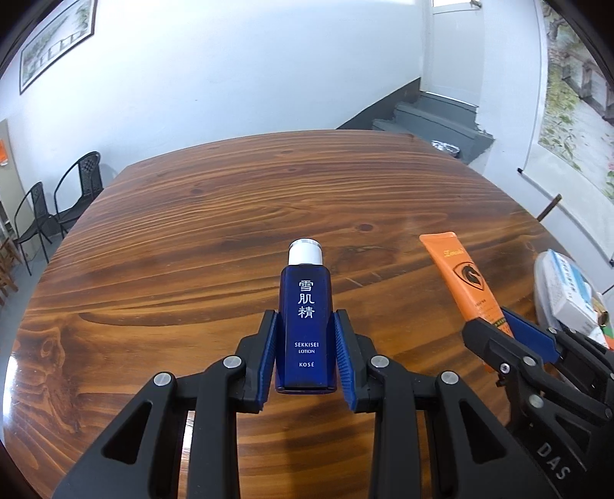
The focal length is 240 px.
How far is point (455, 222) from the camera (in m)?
0.29
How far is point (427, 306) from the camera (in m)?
0.19
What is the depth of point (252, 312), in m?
0.19
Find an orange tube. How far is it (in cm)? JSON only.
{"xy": [472, 293], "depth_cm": 10.7}
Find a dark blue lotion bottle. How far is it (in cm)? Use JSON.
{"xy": [306, 352], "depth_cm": 9.9}
